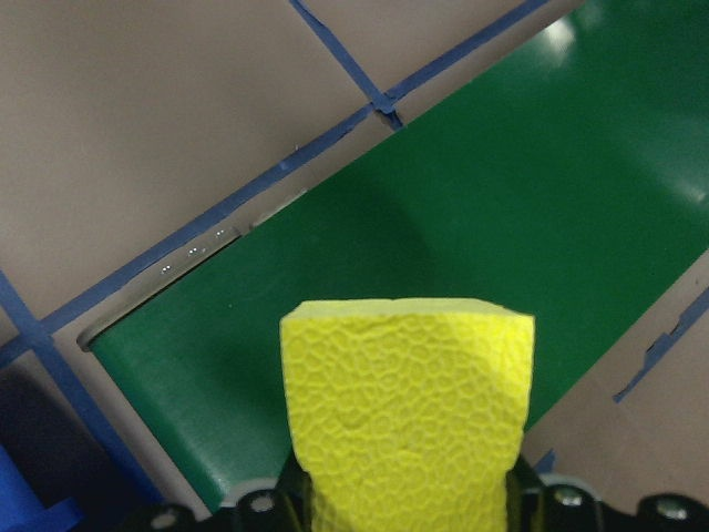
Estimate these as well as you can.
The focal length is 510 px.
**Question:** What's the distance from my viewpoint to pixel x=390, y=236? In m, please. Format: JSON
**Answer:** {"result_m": 0.240}

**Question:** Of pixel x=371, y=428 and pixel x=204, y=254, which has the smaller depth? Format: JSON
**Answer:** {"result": "pixel x=371, y=428"}

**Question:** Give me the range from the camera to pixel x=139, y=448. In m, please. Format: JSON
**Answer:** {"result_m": 0.267}

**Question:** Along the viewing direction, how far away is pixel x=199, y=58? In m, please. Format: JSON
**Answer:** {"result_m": 0.322}

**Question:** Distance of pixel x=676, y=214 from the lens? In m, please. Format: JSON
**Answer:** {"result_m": 0.269}

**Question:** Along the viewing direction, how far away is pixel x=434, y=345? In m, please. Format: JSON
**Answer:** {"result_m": 0.120}

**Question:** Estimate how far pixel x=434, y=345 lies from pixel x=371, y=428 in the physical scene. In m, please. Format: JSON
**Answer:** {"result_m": 0.025}

